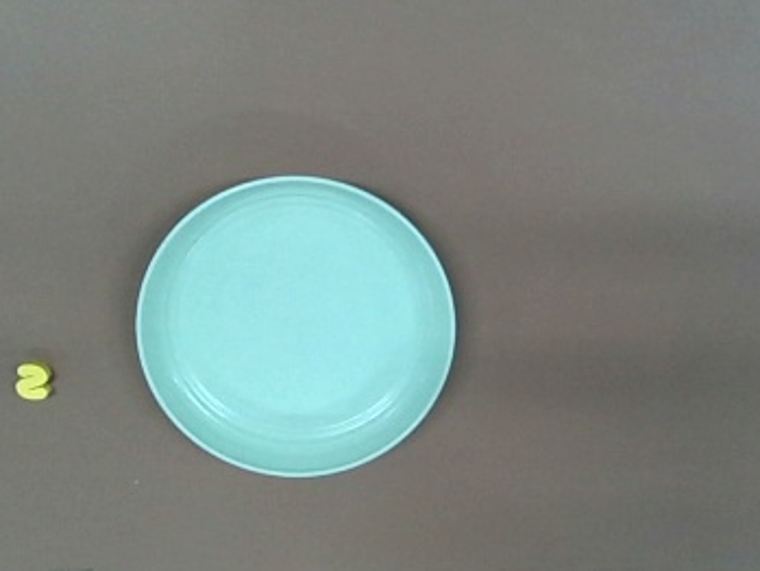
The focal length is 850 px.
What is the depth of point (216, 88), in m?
0.505
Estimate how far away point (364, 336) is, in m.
0.552
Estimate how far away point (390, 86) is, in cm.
51.0
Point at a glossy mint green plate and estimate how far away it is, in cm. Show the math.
Location: (297, 308)
Edge pixels: (138, 326), (454, 326)
Span in the image = 454 − 138 = 316 px
Real span ≈ 19.7 cm
Depth = focal length × real span / span in the image = 850 × 19.7 / 316 = 53.0 cm
